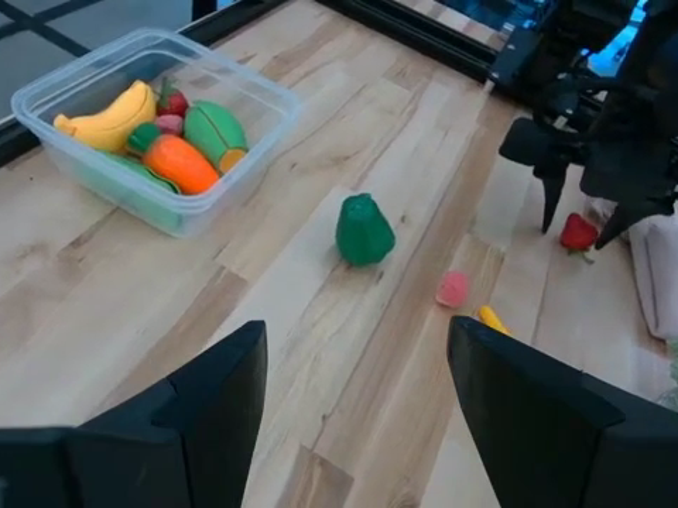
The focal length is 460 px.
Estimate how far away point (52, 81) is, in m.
0.343
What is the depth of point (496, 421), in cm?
8.3
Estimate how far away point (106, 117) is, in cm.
37.9
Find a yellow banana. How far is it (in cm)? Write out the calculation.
Pixel: (112, 116)
Edge pixels: (103, 108), (124, 153)
Span in the image = √((124 - 103)² + (153 - 108)²) = 50 px
Physical span ≈ 4.1 cm
Distance = focal length · physical span / span in the image = 460 · 4.1 / 50 = 37.7 cm
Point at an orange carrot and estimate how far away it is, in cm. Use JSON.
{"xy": [181, 161], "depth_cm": 37.1}
